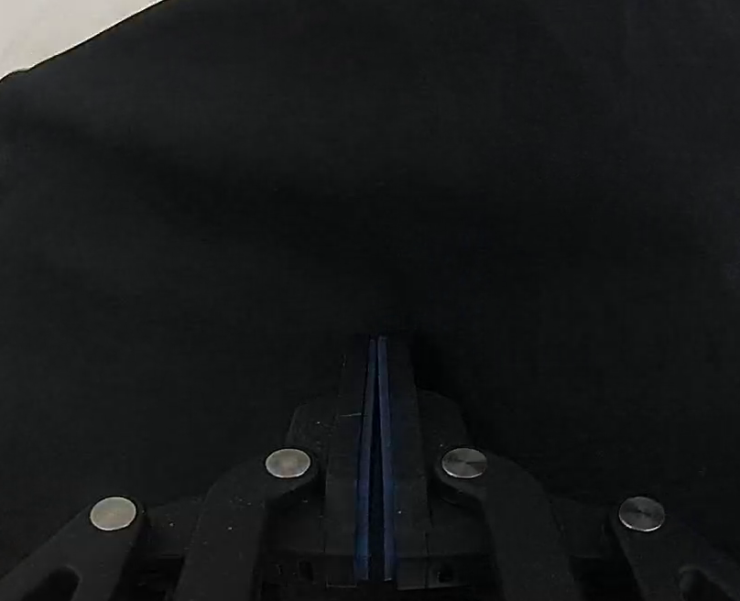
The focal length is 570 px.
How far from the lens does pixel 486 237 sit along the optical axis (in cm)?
12.0

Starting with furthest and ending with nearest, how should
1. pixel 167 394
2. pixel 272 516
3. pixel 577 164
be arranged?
pixel 167 394 → pixel 577 164 → pixel 272 516

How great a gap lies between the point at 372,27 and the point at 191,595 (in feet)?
0.44

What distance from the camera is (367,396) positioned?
104 millimetres

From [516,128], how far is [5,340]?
207mm

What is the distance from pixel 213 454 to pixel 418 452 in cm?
7.8

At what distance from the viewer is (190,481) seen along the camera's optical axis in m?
0.15

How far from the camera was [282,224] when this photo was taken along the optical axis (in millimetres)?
145

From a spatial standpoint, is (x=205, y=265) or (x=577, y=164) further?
(x=205, y=265)

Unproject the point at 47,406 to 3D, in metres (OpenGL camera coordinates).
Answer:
(-0.117, -0.042, -0.178)

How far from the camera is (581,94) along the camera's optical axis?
0.365ft

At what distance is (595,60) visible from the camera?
0.361ft

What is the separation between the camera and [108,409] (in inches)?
6.47

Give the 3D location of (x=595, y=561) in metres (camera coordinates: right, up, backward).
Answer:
(0.031, -0.038, -0.069)

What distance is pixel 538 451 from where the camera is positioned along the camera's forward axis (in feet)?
0.36

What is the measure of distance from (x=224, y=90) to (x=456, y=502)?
130mm

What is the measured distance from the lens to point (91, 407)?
168mm

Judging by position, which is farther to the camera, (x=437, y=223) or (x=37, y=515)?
(x=37, y=515)

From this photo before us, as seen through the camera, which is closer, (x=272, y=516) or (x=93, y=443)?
(x=272, y=516)

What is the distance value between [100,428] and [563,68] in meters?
0.17

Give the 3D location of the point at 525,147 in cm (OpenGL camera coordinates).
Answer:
(3.4, 3.3, -11.6)

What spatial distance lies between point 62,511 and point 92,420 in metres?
0.04

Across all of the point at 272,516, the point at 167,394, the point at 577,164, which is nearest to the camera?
the point at 272,516
